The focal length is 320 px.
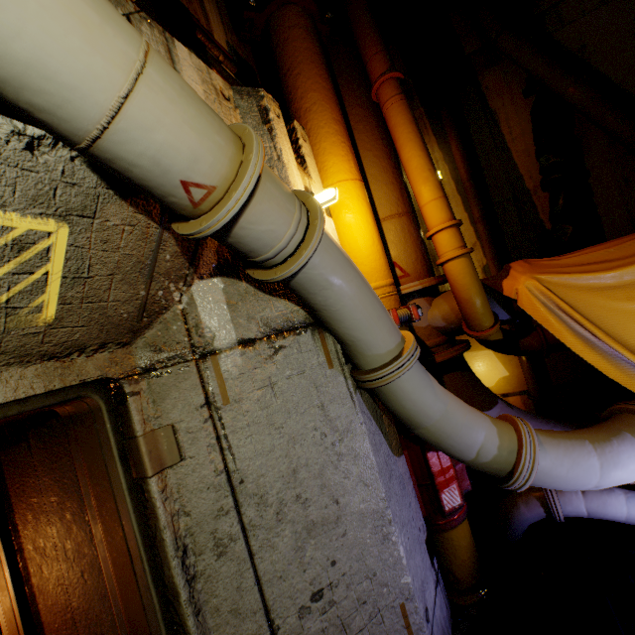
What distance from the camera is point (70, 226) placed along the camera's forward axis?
108cm

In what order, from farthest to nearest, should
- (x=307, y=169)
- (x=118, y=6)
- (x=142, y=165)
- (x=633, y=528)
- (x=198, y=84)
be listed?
(x=633, y=528)
(x=307, y=169)
(x=198, y=84)
(x=118, y=6)
(x=142, y=165)

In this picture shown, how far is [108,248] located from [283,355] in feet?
3.28

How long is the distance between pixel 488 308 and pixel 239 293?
2.24 metres

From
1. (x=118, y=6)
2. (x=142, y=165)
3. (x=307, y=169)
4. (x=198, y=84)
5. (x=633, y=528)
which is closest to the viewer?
(x=142, y=165)

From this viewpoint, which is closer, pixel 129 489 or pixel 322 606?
pixel 129 489

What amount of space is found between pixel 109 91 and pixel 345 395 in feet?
5.68

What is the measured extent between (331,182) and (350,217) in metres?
0.35

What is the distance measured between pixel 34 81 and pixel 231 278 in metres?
1.14

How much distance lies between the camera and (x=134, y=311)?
1.45 meters

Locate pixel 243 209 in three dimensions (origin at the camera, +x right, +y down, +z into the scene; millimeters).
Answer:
(-265, -386, 1140)

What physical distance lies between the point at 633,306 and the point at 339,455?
2589mm

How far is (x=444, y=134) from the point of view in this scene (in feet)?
13.7

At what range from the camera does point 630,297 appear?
98.7 inches

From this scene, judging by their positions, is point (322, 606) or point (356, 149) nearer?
point (322, 606)

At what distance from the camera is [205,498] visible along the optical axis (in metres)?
1.56

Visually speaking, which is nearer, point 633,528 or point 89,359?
point 89,359

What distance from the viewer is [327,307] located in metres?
1.69

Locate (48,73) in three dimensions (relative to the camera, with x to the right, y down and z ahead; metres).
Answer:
(-0.60, -0.54, 0.71)

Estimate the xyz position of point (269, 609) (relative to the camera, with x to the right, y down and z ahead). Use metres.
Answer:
(-0.24, 1.47, 1.60)

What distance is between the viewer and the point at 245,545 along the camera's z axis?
5.25ft

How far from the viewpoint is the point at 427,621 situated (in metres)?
2.01

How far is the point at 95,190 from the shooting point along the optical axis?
1.10 metres
